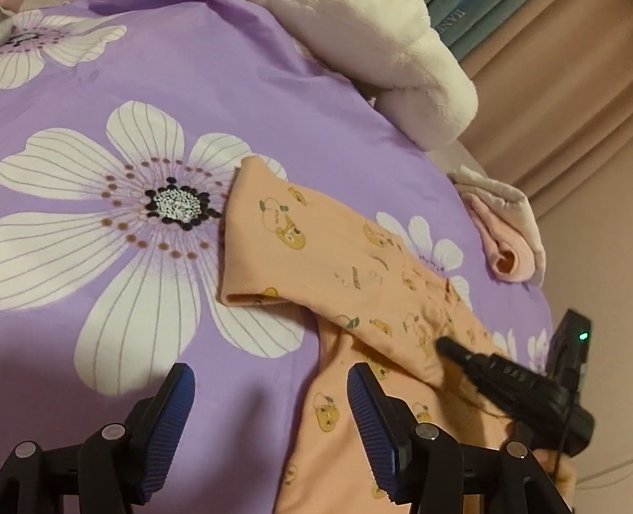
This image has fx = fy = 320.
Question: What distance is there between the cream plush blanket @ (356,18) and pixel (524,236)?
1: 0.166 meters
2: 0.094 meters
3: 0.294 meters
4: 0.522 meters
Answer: 4

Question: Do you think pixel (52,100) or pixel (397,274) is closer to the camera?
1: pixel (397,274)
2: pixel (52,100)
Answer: 2

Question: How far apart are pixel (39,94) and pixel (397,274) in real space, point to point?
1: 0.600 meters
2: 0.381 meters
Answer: 2

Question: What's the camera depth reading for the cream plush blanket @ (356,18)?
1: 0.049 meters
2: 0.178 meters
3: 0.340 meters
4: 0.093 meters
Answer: 3

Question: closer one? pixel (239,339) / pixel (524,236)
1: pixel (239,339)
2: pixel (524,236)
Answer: 1

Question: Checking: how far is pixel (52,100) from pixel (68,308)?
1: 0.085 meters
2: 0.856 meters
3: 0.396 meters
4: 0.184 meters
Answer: 4

